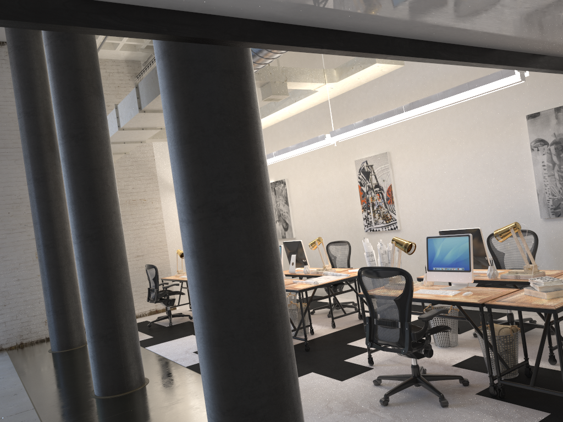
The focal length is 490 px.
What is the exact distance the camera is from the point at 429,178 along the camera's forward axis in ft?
22.3

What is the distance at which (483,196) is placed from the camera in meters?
6.15

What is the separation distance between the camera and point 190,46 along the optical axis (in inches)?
96.8

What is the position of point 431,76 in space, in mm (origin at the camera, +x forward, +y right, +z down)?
(6565, 2025, -1919)

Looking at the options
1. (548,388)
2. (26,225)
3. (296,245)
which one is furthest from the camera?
(26,225)

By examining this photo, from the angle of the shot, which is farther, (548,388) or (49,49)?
(49,49)

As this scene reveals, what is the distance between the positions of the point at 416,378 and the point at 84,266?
342cm

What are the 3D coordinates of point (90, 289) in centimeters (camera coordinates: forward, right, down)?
(505, -198, 74)

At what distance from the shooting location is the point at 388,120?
5.17m

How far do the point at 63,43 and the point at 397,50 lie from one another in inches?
164

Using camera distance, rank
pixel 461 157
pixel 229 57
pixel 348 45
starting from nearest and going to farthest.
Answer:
pixel 348 45, pixel 229 57, pixel 461 157

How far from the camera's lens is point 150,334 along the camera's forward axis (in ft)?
26.0

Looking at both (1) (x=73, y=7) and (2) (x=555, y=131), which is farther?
(2) (x=555, y=131)

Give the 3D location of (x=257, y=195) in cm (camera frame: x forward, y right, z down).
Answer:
(254, -13, -12)

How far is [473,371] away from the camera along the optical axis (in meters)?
4.27

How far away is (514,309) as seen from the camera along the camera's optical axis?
346cm

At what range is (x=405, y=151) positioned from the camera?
23.3ft

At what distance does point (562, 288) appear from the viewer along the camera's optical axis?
11.5 feet

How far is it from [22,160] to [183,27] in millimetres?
8418

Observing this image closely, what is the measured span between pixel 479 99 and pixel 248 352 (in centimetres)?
491

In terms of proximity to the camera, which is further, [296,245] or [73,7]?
[296,245]

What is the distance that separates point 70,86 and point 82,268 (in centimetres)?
189

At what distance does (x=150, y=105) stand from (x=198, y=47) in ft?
10.1
